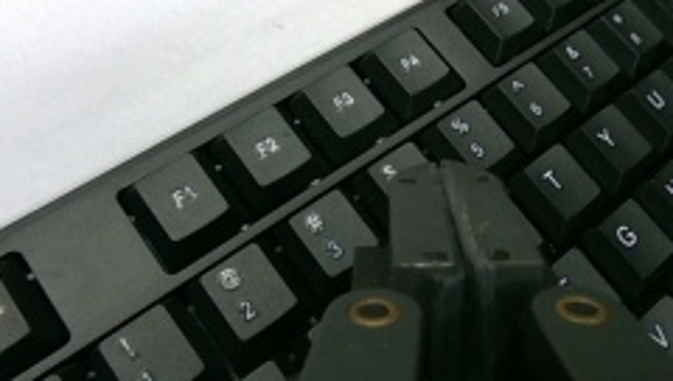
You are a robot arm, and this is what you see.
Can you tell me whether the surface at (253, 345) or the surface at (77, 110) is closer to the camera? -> the surface at (253, 345)
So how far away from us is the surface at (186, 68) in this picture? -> 151 mm
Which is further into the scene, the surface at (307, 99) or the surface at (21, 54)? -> the surface at (21, 54)
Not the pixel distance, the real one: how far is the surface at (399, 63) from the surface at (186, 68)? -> 54 mm
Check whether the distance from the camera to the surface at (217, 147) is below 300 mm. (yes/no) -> yes
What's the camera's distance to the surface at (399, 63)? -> 131 mm
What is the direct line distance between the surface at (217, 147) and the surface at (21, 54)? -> 62 mm
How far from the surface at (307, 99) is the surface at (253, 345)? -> 50 mm
